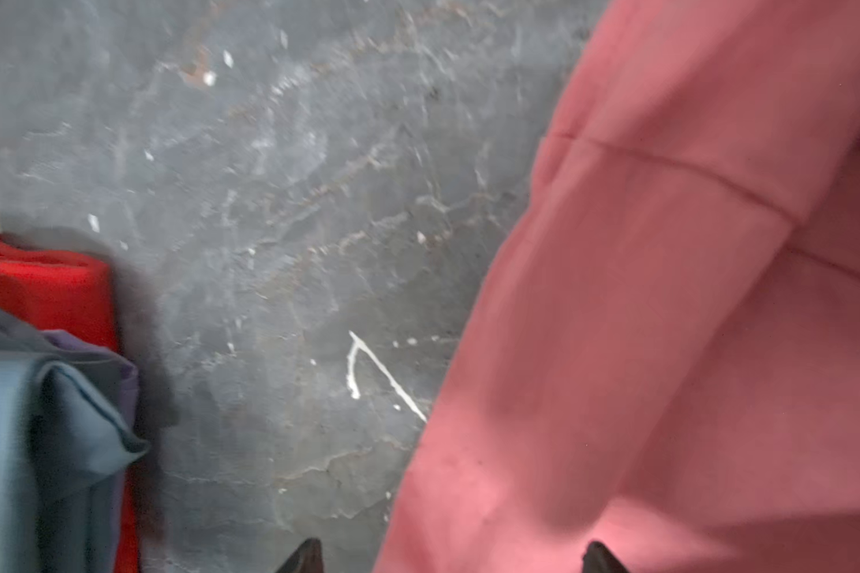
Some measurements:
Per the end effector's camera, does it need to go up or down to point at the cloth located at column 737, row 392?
Up, as the camera sees it.
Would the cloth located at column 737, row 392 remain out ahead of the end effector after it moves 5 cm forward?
no
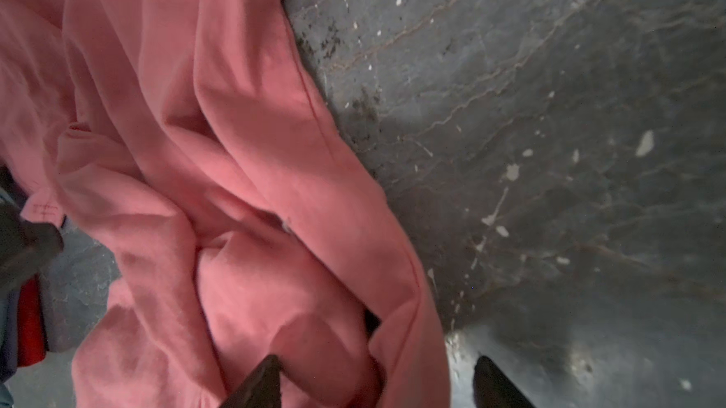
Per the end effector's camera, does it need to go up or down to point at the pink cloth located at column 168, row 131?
Up, as the camera sees it.
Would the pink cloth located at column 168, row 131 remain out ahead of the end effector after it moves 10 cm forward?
no
